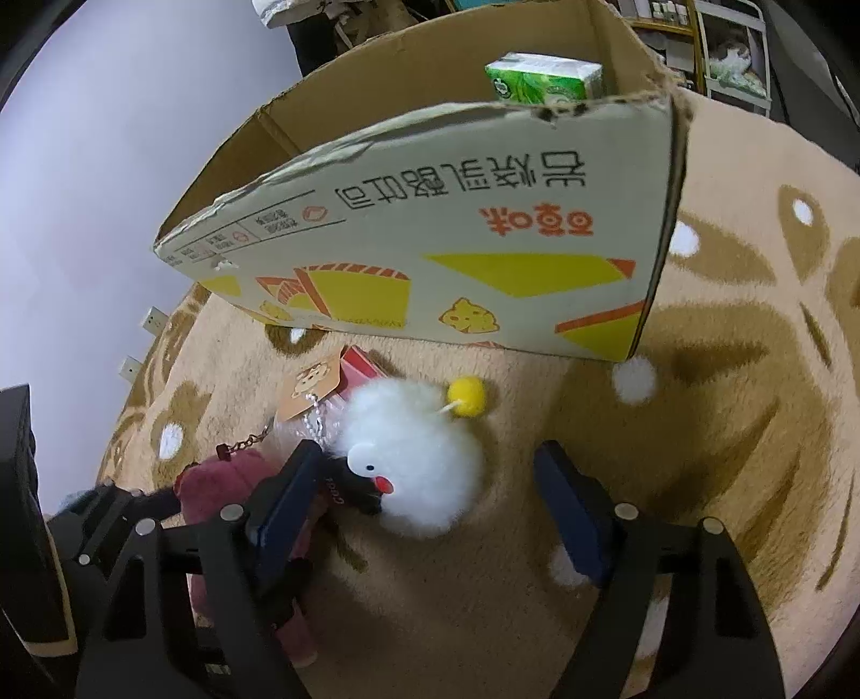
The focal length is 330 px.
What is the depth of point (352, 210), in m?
0.078
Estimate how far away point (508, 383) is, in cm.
14.0
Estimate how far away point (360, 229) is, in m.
0.086
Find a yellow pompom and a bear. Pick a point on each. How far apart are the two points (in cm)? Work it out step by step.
Yellow pompom: pixel (466, 397), depth ≈ 13.1 cm
Bear: pixel (214, 484), depth ≈ 11.1 cm
Gap in the image plane ≈ 11.2 cm
Depth gap = 13.1 - 11.1 = 2.0 cm
Total distance = √(gap in the image plane² + depth gap²) = √(11.2² + 2.0²) = 11.4 cm
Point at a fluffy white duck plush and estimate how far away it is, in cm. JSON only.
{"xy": [414, 457], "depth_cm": 10.3}
